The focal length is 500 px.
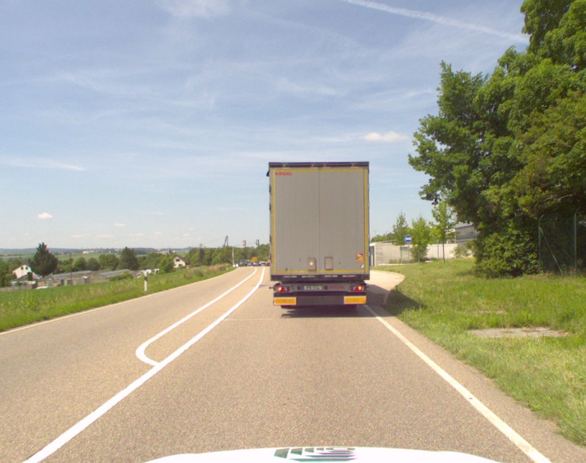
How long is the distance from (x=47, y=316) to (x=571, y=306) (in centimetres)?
1418

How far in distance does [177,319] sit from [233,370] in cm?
642

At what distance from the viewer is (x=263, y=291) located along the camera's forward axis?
23055 mm

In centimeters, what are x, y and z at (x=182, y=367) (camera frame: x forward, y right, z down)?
(693, -154, 189)

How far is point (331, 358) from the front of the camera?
24.0 ft

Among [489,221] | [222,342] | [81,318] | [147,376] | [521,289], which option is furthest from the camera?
[489,221]

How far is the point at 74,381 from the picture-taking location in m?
6.38

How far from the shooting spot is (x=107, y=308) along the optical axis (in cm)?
1742

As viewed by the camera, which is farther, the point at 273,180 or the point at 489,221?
the point at 489,221

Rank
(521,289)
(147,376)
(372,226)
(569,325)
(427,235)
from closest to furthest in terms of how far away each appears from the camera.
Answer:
(147,376) → (569,325) → (372,226) → (521,289) → (427,235)

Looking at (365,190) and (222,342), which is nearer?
(222,342)

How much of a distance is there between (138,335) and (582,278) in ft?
46.9

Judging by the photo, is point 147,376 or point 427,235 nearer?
point 147,376

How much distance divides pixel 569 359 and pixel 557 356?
406 millimetres

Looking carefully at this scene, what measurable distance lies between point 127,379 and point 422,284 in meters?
16.7

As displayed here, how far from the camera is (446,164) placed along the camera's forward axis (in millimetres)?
22516

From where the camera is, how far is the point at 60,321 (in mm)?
13778

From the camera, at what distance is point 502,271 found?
20.9 meters

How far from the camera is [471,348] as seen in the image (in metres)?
7.57

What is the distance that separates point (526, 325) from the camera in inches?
426

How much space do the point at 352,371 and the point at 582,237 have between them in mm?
18705

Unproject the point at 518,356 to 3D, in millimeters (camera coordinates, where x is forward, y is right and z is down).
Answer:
(6711, 3122, 1708)

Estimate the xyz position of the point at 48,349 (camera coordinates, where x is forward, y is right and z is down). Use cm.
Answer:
(868, -423, 204)
